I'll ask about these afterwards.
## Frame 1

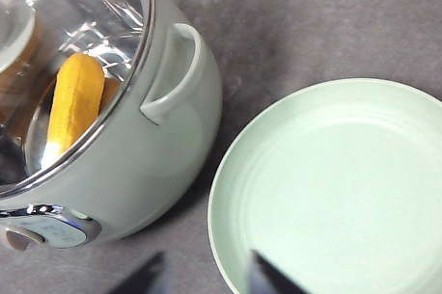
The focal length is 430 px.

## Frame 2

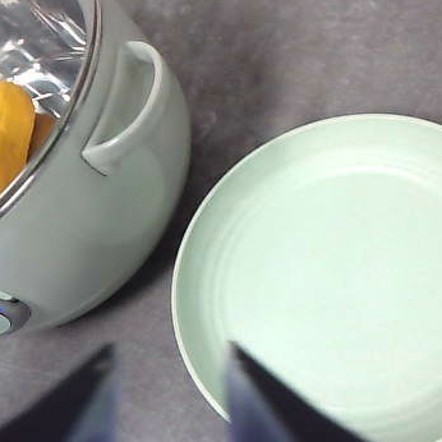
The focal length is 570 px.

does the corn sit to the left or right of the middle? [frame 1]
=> left
